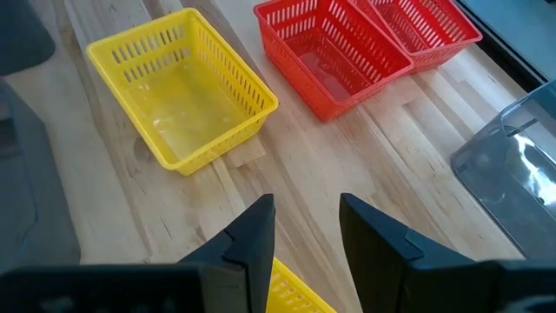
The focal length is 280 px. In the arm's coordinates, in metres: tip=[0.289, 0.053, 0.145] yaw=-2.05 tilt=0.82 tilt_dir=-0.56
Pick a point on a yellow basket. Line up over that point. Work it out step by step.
Yellow basket: at (197, 103)
Going straight down, the gripper lands at: (280, 257)
Error right in the picture ≈ -0.093 m
Error up in the picture ≈ 0.159 m
Picture right, in the arm's axes = (cos(yaw), sin(yaw)) = (cos(-2.05), sin(-2.05)) = (-0.461, -0.887)
Picture up, in the arm's axes = (-sin(yaw), cos(yaw)) = (0.887, -0.461)
Move = error right · picture right + error up · picture up = -0.093 · (-0.461, -0.887) + 0.159 · (0.887, -0.461) = (0.184, 0.009) m
Goal = tip + move = (0.289, 0.053) + (0.184, 0.009) = (0.473, 0.062) m
Distance to move = √(0.184² + 0.009²) = 0.184 m
Lined up before the move (within 0.02 m)? 0.184 ≥ 0.02, so no
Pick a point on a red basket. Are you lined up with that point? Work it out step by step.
Red basket: at (336, 56)
Going straight down, the gripper lands at: (280, 257)
Error right in the picture ≈ 0.072 m
Error up in the picture ≈ 0.246 m
Picture right, in the arm's axes = (cos(yaw), sin(yaw)) = (cos(-2.05), sin(-2.05)) = (-0.461, -0.887)
Picture up, in the arm's axes = (-sin(yaw), cos(yaw)) = (0.887, -0.461)
Move = error right · picture right + error up · picture up = 0.072 · (-0.461, -0.887) + 0.246 · (0.887, -0.461) = (0.185, -0.177) m
Goal = tip + move = (0.289, 0.053) + (0.185, -0.177) = (0.474, -0.124) m
Distance to move = √(0.185² + (-0.177)²) = 0.256 m
Lined up (within 0.02 m)? 0.256 ≥ 0.02, so no
